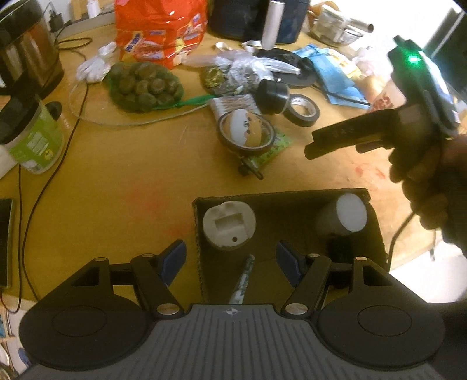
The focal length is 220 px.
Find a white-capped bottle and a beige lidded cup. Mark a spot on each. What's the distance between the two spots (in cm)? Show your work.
White-capped bottle: pixel (348, 214), depth ≈ 24.3 cm
Beige lidded cup: pixel (228, 224), depth ≈ 20.1 cm
Difference across the image ≈ 14.9 cm
Depth difference = 24.3 − 20.1 = 4.2 cm
Distance = √(difference across the image² + depth difference²) = √(14.9² + 4.2²) = 15.5 cm
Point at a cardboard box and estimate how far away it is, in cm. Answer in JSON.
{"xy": [376, 233], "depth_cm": 23.6}
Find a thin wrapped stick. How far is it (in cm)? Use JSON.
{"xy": [242, 284], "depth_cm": 21.1}
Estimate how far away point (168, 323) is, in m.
0.053
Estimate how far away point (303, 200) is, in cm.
25.9
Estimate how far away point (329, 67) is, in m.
0.409
